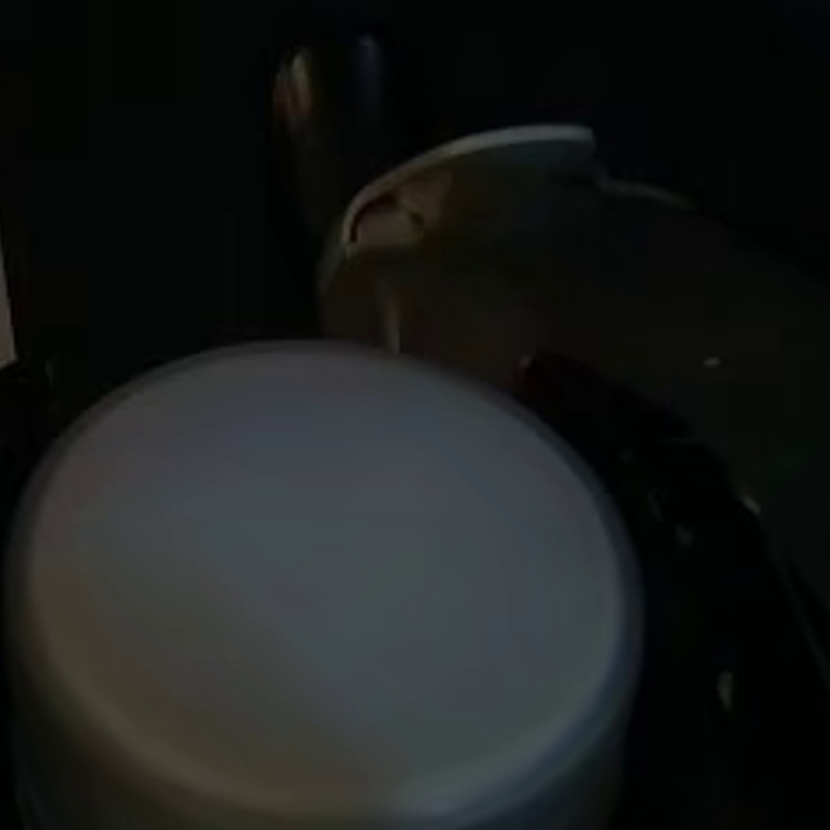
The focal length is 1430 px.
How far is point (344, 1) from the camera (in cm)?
58.9
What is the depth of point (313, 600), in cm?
7.4
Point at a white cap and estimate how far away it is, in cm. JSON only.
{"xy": [320, 600], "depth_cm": 7.4}
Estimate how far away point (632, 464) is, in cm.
8.7
